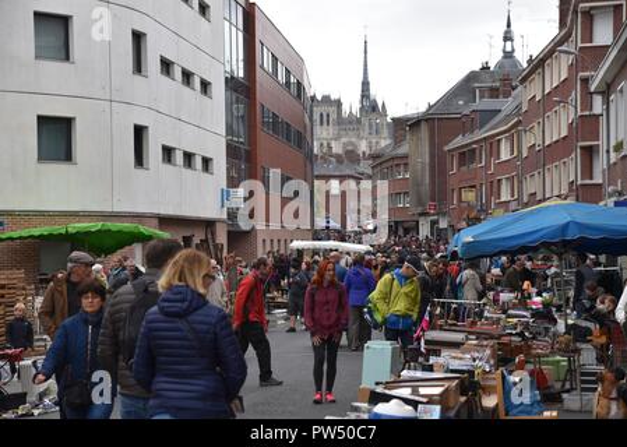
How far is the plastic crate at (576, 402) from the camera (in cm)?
1133.6
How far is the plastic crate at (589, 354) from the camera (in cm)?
1299.2
